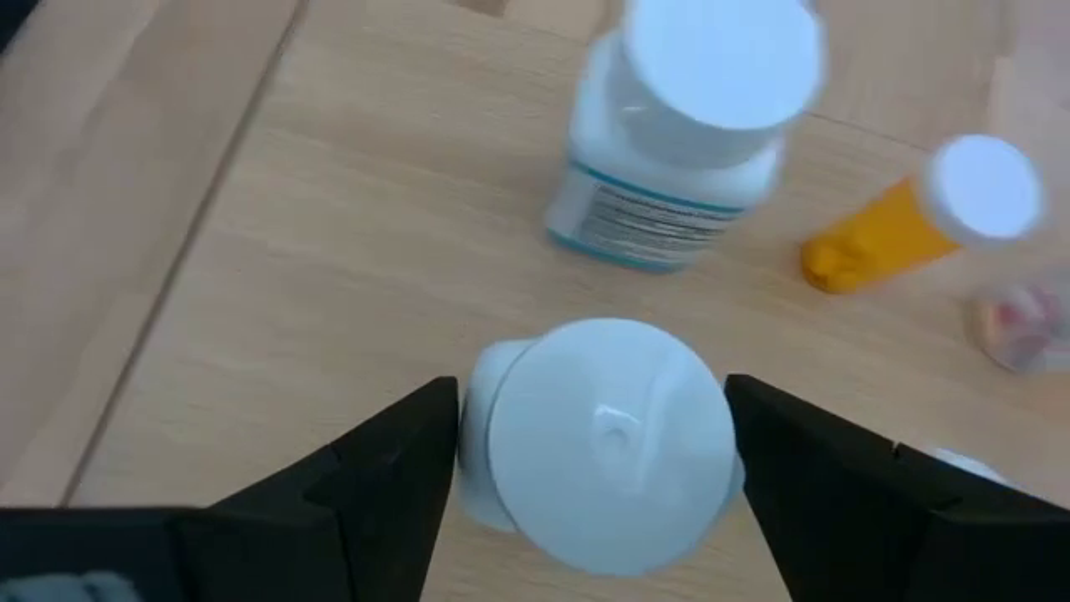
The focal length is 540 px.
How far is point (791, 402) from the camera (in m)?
0.091
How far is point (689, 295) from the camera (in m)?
0.178
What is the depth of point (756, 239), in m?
0.184
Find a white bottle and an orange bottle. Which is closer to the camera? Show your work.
White bottle: pixel (704, 77), depth ≈ 10.0 cm
Orange bottle: pixel (972, 203), depth ≈ 12.4 cm
Depths: 10.0 < 12.4
Answer: white bottle
